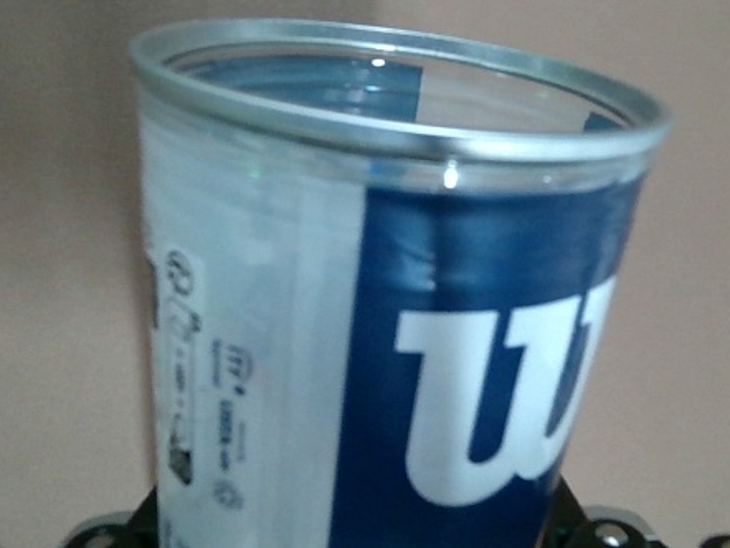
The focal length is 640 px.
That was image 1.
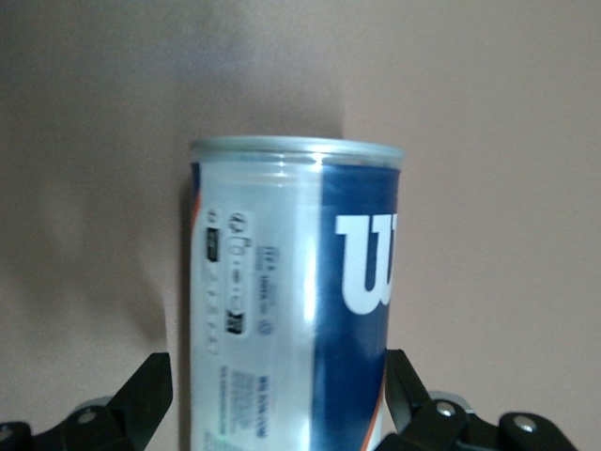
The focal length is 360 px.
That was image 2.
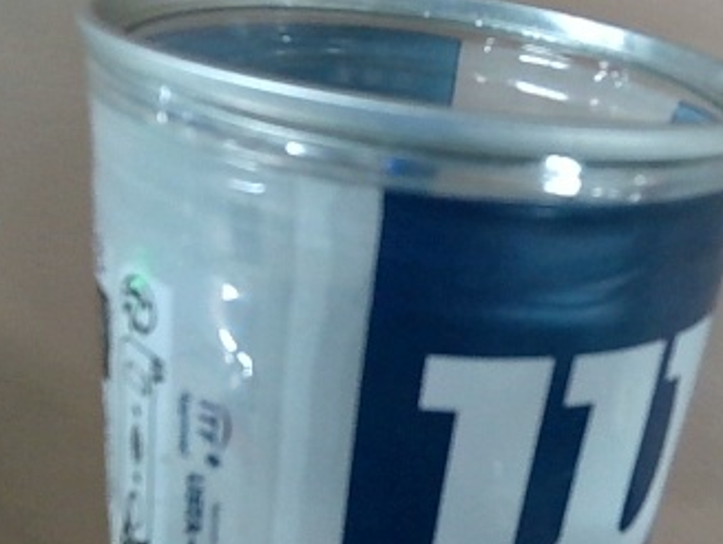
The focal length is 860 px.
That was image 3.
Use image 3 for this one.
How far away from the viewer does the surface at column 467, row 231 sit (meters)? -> 0.084
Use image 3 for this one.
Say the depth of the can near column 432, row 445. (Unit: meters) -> 0.090
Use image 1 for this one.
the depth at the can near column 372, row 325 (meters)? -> 0.084
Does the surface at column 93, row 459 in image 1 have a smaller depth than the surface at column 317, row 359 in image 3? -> no
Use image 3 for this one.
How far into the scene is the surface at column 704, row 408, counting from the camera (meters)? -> 0.192
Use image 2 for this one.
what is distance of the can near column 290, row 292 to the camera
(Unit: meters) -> 0.115
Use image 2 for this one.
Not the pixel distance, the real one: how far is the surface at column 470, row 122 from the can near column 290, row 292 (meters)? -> 0.145
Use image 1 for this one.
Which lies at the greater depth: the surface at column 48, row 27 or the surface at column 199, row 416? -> surface at column 48, row 27
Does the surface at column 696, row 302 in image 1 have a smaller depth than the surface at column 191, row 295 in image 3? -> no
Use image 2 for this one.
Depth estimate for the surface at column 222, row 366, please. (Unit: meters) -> 0.122
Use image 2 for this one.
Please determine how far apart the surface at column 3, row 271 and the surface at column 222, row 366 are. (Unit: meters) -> 0.098
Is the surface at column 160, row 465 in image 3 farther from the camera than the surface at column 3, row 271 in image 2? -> no
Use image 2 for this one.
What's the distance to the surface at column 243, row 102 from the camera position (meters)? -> 0.162
